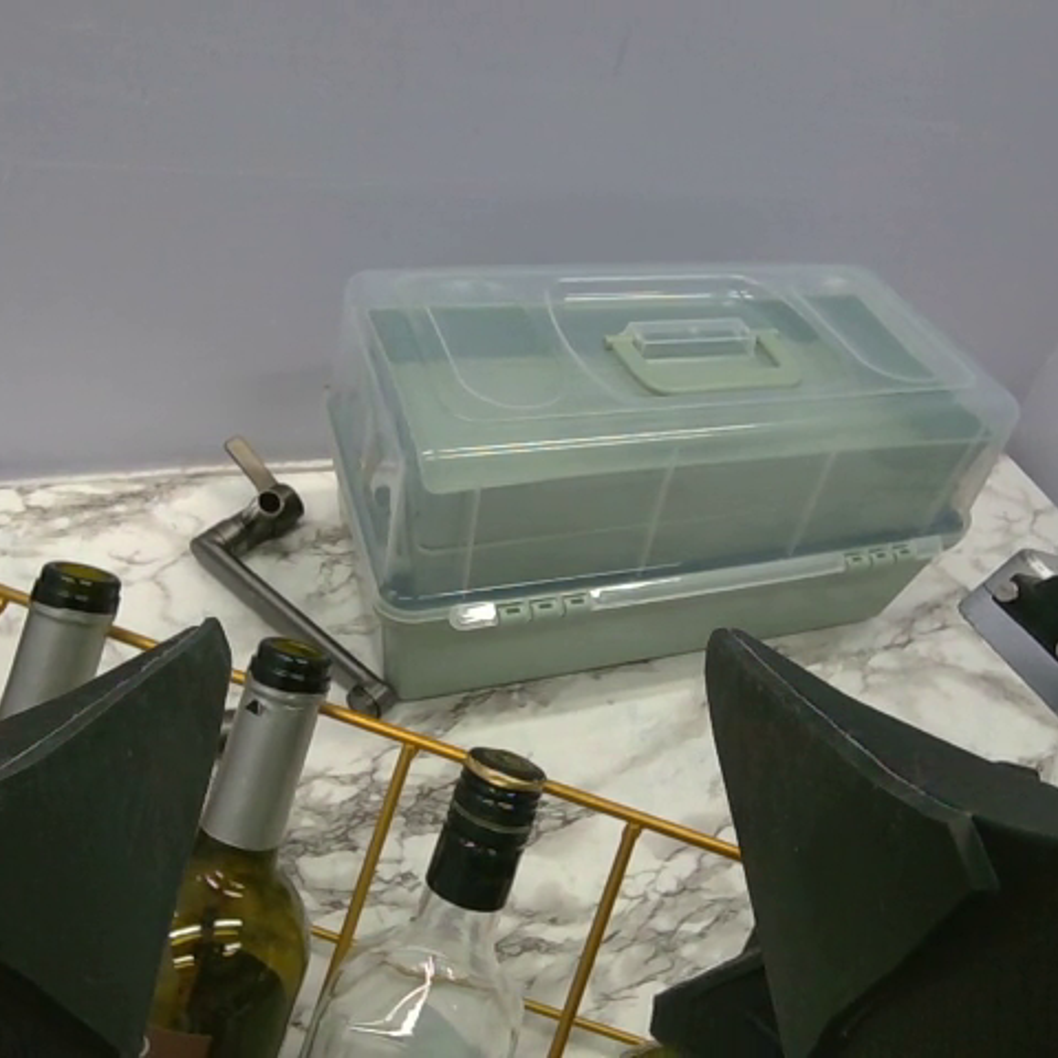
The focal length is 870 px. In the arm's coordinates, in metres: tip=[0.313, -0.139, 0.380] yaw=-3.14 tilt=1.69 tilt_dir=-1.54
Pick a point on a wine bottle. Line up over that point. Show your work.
Wine bottle: at (422, 990)
Where the gripper would land: (391, 1016)
Gap right in the image ≈ 0.009 m
Gap up in the image ≈ 0.008 m
Image right, in the arm's axes = (cos(yaw), sin(yaw)) = (cos(-3.14), sin(-3.14)) = (-1.000, -0.002)
Image up, in the arm's axes = (-sin(yaw), cos(yaw)) = (0.002, -1.000)
Move = gap right * image right + gap up * image up = 0.009 * (-1.000, -0.002) + 0.008 * (0.002, -1.000) = (-0.009, -0.008) m
New position = tip + move = (0.313, -0.139) + (-0.009, -0.008) = (0.304, -0.147) m
Length of the move = sqrt((-0.009)^2 + (-0.008)^2) = 0.012 m
Lined up already (within 0.02 m)? 0.012 < 0.02, so yes
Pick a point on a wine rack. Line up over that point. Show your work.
Wine rack: at (558, 792)
Where the gripper would land: (391, 1016)
Gap right in the image ≈ 0.051 m
Gap up in the image ≈ 0.068 m
Image right, in the arm's axes = (cos(yaw), sin(yaw)) = (cos(-3.14), sin(-3.14)) = (-1.000, -0.002)
Image up, in the arm's axes = (-sin(yaw), cos(yaw)) = (0.002, -1.000)
Move = gap right * image right + gap up * image up = 0.051 * (-1.000, -0.002) + 0.068 * (0.002, -1.000) = (-0.051, -0.068) m
New position = tip + move = (0.313, -0.139) + (-0.051, -0.068) = (0.262, -0.207) m
Length of the move = sqrt((-0.051)^2 + (-0.068)^2) = 0.085 m
Lined up already (within 0.02 m)? 0.085 >= 0.02, so no
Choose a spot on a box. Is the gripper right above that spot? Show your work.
Box: at (602, 463)
Where the gripper would land: (391, 1016)
Gap right in the image ≈ 0.083 m
Gap up in the image ≈ 0.265 m
Image right, in the arm's axes = (cos(yaw), sin(yaw)) = (cos(-3.14), sin(-3.14)) = (-1.000, -0.002)
Image up, in the arm's axes = (-sin(yaw), cos(yaw)) = (0.002, -1.000)
Move = gap right * image right + gap up * image up = 0.083 * (-1.000, -0.002) + 0.265 * (0.002, -1.000) = (-0.082, -0.265) m
New position = tip + move = (0.313, -0.139) + (-0.082, -0.265) = (0.231, -0.404) m
Length of the move = sqrt((-0.082)^2 + (-0.265)^2) = 0.277 m
Lined up (within 0.02 m)? 0.277 >= 0.02, so no
